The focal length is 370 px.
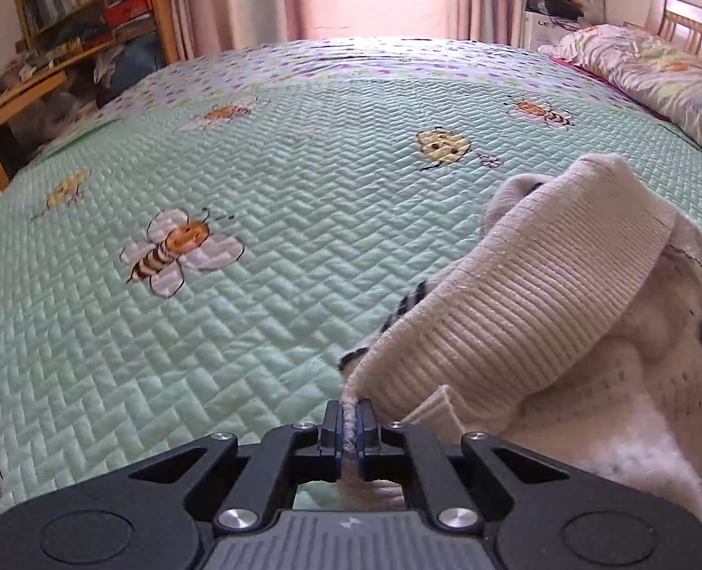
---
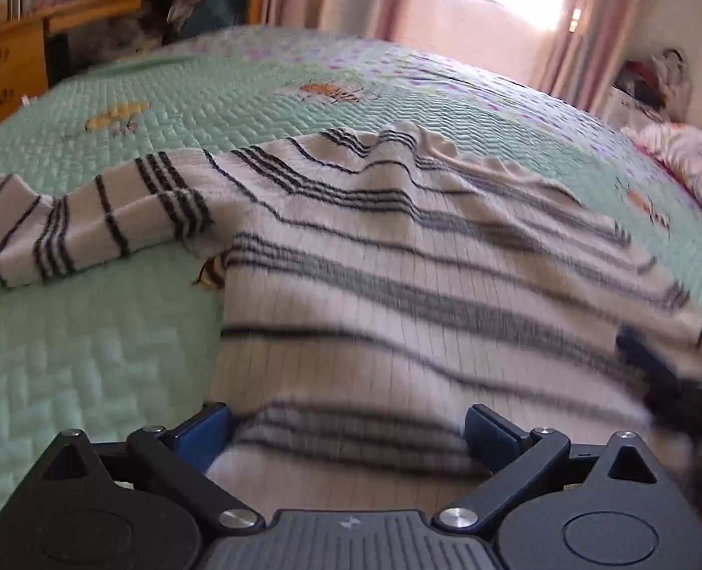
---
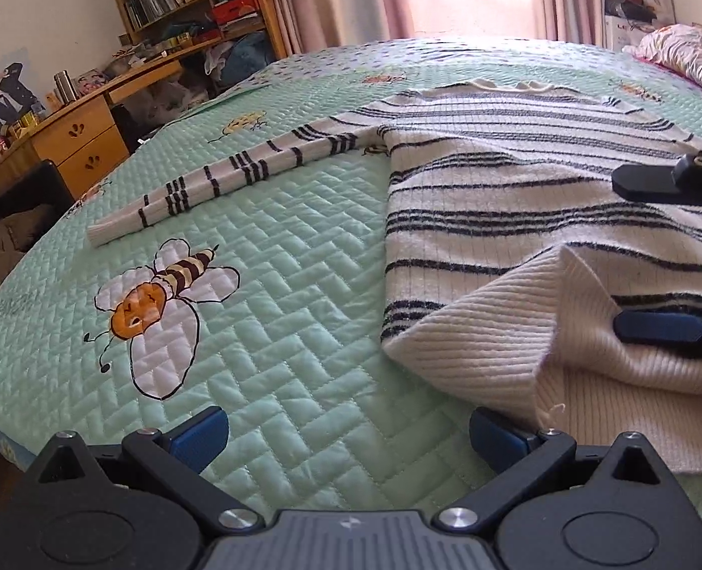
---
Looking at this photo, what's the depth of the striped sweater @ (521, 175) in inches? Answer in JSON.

{"value_in": 10.6}

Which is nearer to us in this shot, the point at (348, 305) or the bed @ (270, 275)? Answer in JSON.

{"value": "point at (348, 305)"}

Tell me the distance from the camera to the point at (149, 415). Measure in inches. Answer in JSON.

{"value_in": 7.3}

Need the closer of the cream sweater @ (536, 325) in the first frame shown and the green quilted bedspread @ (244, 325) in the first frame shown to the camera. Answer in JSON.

{"value": "cream sweater"}

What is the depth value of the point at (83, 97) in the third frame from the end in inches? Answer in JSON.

{"value_in": 61.9}

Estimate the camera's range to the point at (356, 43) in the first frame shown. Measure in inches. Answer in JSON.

{"value_in": 44.6}

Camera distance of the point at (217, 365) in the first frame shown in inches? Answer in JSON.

{"value_in": 9.1}

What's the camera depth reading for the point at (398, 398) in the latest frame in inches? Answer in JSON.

{"value_in": 6.9}

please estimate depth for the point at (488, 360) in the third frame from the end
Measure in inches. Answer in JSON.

{"value_in": 6.0}

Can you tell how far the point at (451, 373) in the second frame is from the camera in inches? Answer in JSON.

{"value_in": 6.8}

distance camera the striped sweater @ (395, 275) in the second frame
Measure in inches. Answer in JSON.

{"value_in": 8.7}

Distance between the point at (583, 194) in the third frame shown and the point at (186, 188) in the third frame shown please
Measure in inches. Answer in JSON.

{"value_in": 15.5}

